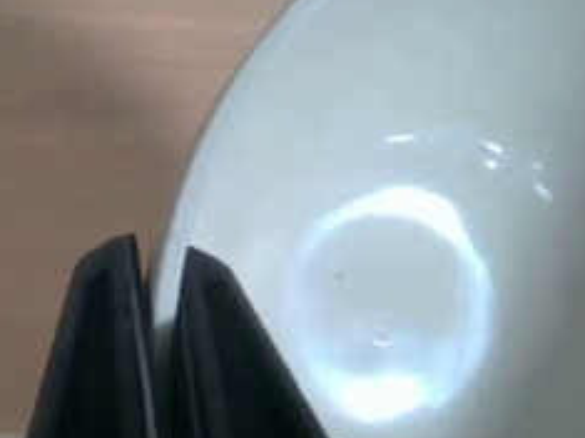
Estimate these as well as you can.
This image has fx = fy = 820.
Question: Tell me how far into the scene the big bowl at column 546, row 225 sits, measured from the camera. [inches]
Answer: 7.4 in

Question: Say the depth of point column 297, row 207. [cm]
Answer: 16.3 cm

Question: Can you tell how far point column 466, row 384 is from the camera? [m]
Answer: 0.184 m

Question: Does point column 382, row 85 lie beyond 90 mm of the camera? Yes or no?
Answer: Yes

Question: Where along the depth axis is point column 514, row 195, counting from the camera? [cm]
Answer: 18.6 cm

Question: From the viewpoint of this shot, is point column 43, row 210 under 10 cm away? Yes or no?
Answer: No

